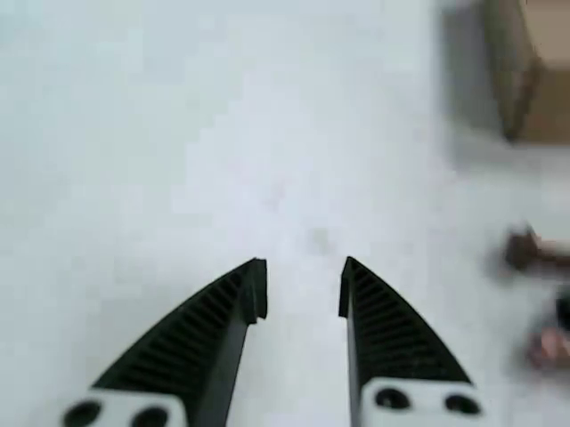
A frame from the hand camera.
Question: Figure out whether the spot at pixel 91,129 or the spot at pixel 120,265 is nearer the camera. Tell me briefly.
Answer: Pretty sure it's the spot at pixel 120,265.

Question: Guess how far the spot at pixel 305,151 is from the lens. Tell me briefly.
Answer: Somewhere near 0.253m.

Question: Depth to the spot at pixel 291,206, please. Tell me briefly.
Answer: Approximately 0.232m.

Question: Is the spot at pixel 443,291 less than 0.27m out from the lens?
Answer: Yep

